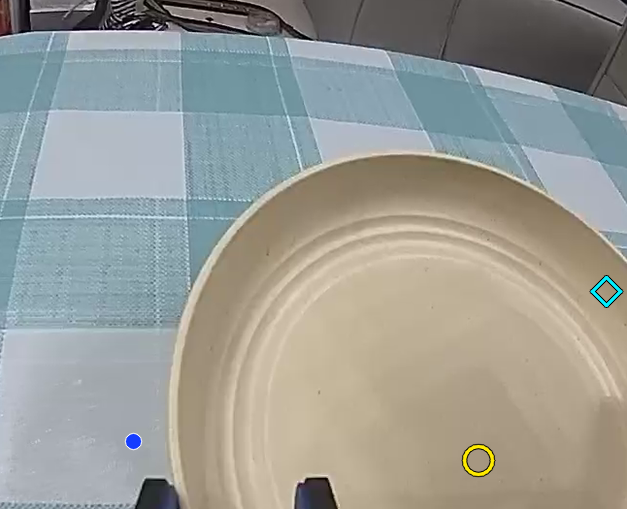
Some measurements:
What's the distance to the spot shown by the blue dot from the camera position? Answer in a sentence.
The camera is 19.5 cm from the spot shown by the blue dot.

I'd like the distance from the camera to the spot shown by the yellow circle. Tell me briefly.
Roughly 17.4 cm from the viewpoint.

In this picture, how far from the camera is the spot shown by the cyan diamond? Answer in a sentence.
That's 21.9 cm.

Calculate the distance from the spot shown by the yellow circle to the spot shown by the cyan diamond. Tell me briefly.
approx 9.4 cm

